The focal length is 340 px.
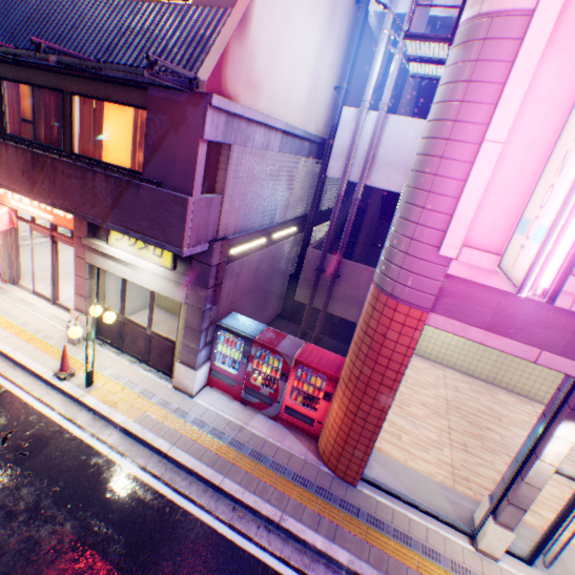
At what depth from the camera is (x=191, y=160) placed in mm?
6218

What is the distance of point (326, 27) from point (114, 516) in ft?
41.8

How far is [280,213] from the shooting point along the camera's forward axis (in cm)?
1091

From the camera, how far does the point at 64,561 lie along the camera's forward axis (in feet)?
18.0

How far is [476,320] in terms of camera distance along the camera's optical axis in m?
6.00

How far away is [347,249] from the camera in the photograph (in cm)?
1514

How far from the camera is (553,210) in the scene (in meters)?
3.90

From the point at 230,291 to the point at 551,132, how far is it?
7.38m

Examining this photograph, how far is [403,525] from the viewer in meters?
7.36

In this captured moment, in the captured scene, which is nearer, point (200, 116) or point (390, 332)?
point (200, 116)

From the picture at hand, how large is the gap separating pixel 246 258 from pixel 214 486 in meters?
5.60

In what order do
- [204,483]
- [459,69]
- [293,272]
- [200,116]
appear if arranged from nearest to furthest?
[459,69]
[200,116]
[204,483]
[293,272]

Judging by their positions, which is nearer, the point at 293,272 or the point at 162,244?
the point at 162,244

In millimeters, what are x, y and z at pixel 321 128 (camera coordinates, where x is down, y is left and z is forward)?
(-5661, -1155, 11768)

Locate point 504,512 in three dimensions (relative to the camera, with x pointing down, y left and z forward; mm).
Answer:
(4271, -4104, 6866)

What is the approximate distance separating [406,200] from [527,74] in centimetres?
230

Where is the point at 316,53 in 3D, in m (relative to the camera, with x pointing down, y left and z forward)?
(-6.65, -0.81, 9.28)

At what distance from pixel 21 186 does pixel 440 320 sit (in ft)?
33.1

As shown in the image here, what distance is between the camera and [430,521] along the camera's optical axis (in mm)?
7589

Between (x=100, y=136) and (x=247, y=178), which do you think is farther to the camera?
(x=100, y=136)

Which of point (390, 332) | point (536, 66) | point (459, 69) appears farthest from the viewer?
point (390, 332)

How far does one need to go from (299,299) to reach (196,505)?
24.3 ft

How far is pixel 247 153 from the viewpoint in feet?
25.2
